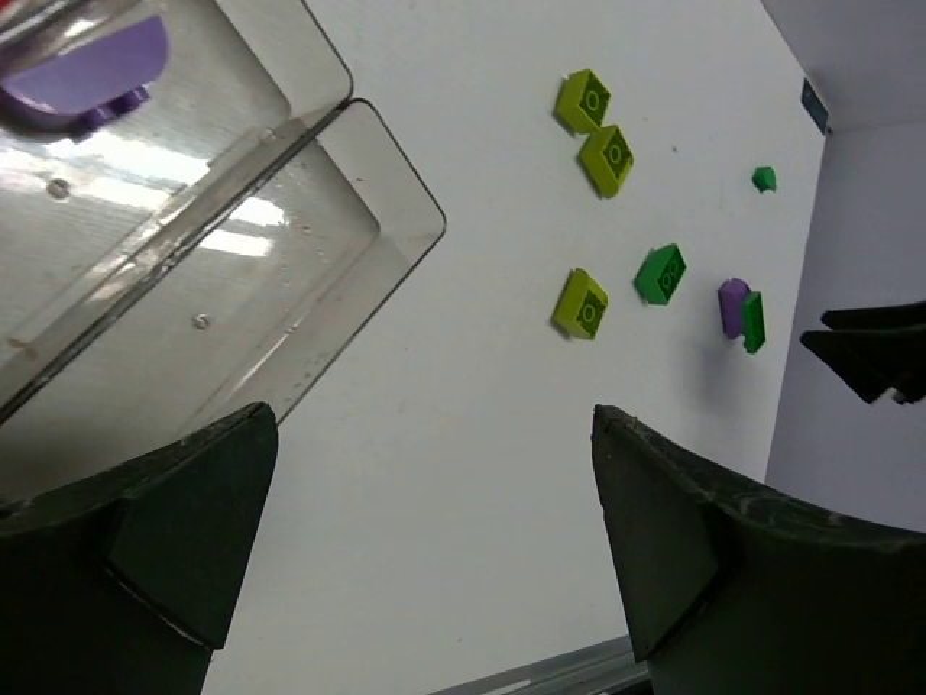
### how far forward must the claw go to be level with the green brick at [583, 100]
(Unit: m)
Around 0.32 m to go.

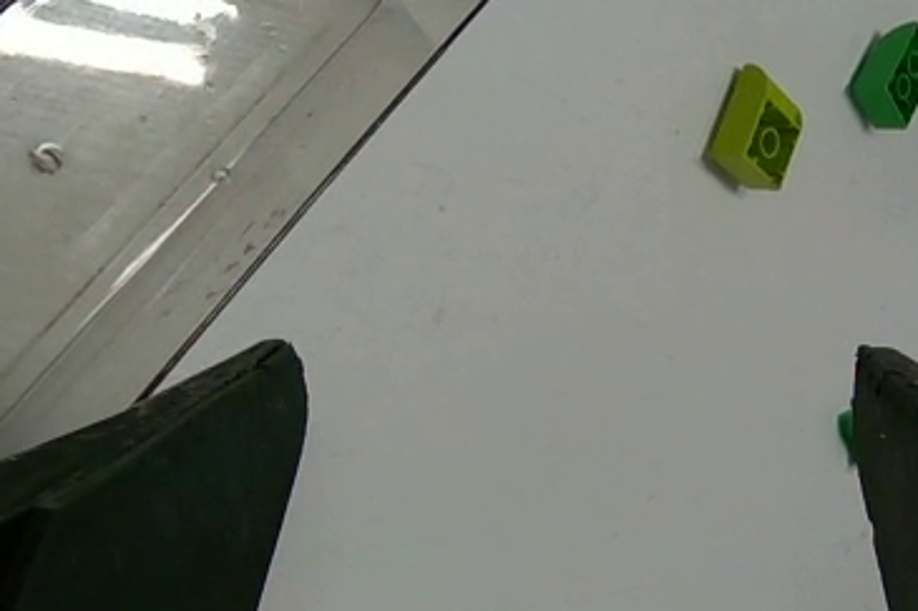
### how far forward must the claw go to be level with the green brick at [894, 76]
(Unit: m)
Around 0.31 m to go.

